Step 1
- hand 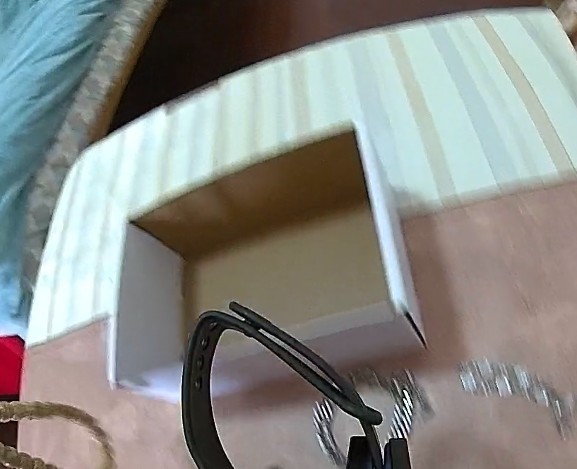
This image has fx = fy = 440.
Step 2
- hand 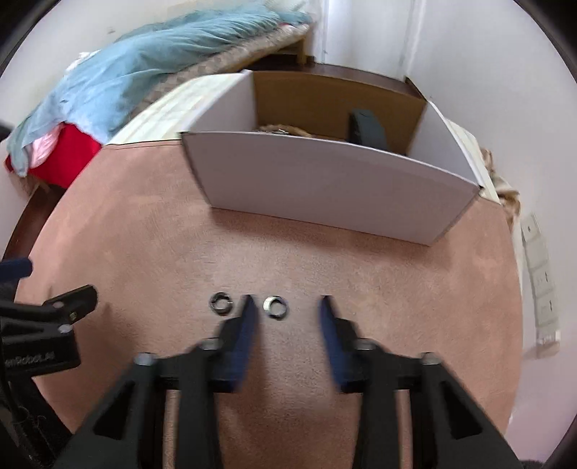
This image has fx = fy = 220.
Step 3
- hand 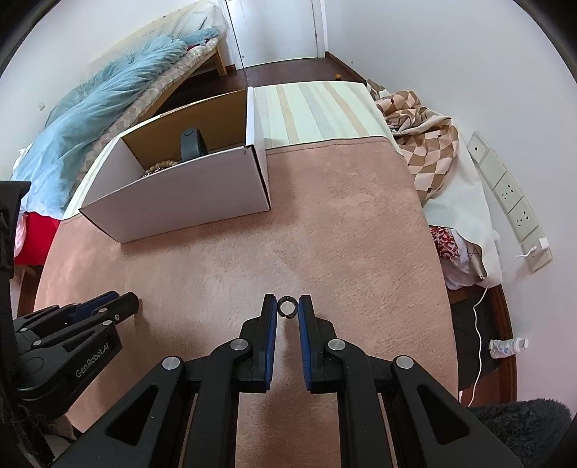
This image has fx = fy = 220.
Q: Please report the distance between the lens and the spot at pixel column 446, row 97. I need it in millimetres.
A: 506 mm
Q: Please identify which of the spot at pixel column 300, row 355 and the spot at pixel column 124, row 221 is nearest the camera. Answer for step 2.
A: the spot at pixel column 300, row 355
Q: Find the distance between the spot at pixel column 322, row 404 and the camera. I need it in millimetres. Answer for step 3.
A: 116 mm
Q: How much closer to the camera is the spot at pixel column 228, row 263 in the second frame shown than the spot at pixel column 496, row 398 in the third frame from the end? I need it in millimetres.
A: 62 mm
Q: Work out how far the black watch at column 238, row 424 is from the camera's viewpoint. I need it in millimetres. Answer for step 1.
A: 268 mm
